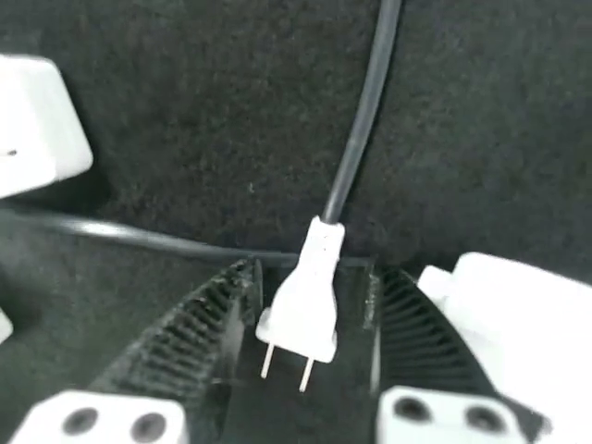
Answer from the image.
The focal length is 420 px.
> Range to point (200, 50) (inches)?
4.2in
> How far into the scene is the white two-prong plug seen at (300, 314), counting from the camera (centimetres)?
11.6cm
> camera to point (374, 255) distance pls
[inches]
4.8in
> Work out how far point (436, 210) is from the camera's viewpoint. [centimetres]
11.5cm
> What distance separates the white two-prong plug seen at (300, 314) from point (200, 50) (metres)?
0.074m
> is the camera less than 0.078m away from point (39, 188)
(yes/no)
No
